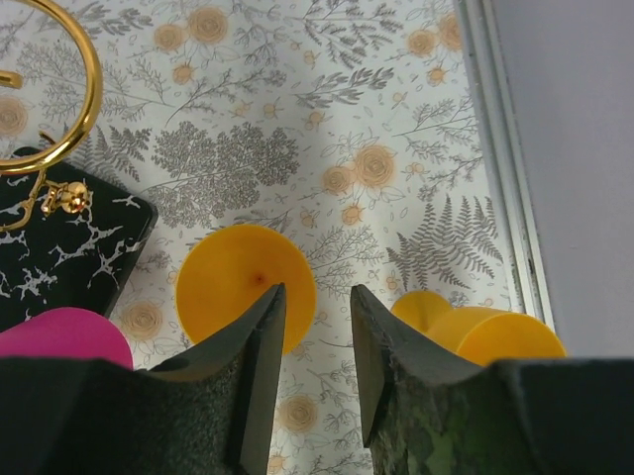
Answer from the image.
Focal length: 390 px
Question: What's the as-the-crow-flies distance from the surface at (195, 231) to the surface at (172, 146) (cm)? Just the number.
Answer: 8.7

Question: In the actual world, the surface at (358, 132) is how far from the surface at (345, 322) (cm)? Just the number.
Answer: 19.6

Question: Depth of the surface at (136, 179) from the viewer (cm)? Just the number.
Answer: 38.2

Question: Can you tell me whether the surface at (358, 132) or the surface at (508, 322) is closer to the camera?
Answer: surface at (508, 322)

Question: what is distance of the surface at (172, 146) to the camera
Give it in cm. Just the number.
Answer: 38.5

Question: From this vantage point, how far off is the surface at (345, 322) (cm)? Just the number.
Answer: 39.8

